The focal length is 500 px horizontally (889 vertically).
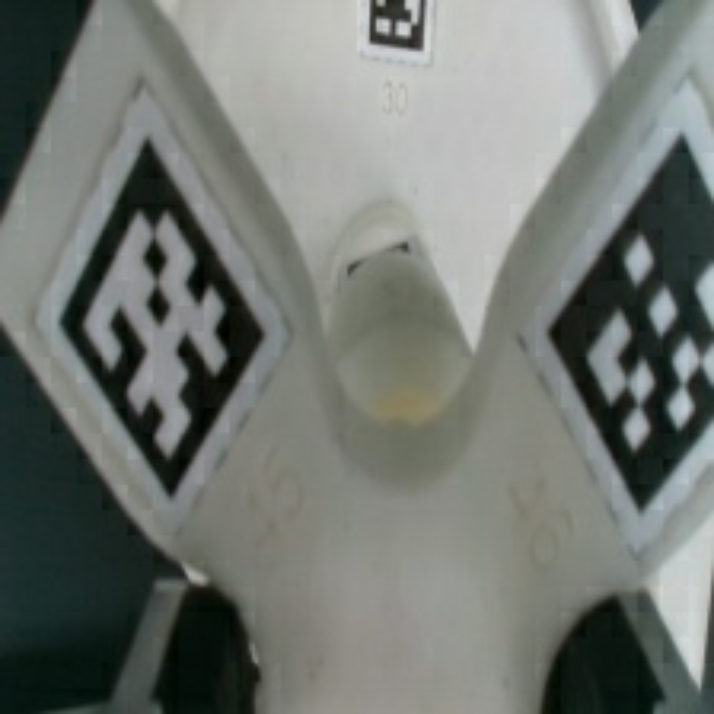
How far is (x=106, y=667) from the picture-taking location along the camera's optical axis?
231 millimetres

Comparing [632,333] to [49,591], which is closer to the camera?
[632,333]

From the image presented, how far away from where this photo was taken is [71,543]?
0.220m

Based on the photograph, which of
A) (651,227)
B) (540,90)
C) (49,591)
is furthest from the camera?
(49,591)

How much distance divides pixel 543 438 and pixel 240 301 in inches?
1.59

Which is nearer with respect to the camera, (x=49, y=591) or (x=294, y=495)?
(x=294, y=495)

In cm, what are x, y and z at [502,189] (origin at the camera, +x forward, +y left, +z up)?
(19.2, -5.3, 3.5)

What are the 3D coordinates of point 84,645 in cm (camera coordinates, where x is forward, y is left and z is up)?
(22.9, 12.6, -7.5)

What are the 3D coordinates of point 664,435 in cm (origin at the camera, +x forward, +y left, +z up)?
(6.5, -3.9, -0.6)

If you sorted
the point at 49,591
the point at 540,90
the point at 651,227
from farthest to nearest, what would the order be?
the point at 49,591 → the point at 540,90 → the point at 651,227

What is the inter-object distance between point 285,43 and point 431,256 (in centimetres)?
7.0

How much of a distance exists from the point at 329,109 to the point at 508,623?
0.453ft

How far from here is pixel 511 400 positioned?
0.066 metres

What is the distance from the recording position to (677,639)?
0.645ft

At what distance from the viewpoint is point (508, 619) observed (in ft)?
0.243

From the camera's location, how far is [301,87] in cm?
18.5

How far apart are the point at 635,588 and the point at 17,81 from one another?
0.218m

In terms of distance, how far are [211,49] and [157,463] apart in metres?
0.138

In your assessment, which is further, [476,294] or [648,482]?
[476,294]

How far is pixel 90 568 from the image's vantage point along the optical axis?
0.222 m

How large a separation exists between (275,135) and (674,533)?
15.3 centimetres

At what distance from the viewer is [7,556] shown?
0.720ft

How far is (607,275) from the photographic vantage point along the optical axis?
62 mm
